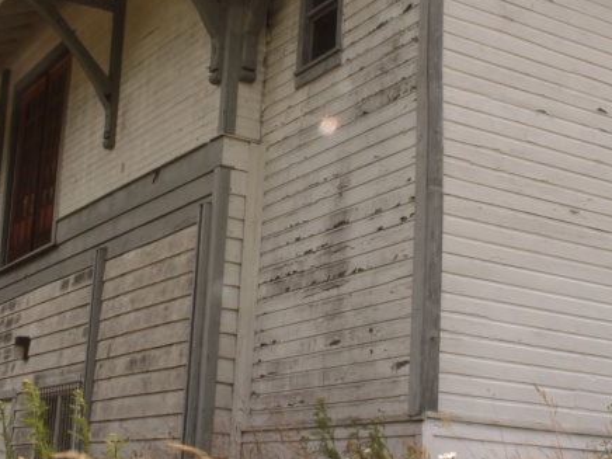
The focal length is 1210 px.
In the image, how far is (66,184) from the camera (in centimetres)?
1404

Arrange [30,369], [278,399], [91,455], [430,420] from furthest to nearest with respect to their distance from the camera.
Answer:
[30,369], [91,455], [278,399], [430,420]

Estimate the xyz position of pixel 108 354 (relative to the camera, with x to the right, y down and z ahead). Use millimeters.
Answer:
(-1946, 1232, 11934)

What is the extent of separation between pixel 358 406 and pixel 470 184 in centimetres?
184

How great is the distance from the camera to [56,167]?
570 inches

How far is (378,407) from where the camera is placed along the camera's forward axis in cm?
876

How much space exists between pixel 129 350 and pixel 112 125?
2.78 metres

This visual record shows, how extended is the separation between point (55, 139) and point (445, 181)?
726 cm

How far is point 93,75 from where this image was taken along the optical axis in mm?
12997

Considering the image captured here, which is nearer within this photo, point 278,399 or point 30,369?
point 278,399

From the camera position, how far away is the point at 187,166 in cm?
1117

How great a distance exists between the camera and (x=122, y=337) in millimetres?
11718

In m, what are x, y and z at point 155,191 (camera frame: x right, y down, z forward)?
(-1.47, -0.37, 11.73)

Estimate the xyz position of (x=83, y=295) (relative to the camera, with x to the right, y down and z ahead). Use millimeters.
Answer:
(-2372, 703, 12867)

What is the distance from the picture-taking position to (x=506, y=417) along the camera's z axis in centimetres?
886

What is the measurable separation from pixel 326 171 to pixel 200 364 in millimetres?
1920

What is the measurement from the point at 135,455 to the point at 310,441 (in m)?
2.38

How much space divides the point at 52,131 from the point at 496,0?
7.09 metres

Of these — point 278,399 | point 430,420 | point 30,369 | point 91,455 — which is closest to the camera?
point 430,420

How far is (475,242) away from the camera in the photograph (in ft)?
29.6

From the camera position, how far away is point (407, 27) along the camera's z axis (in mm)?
9332

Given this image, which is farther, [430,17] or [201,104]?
[201,104]
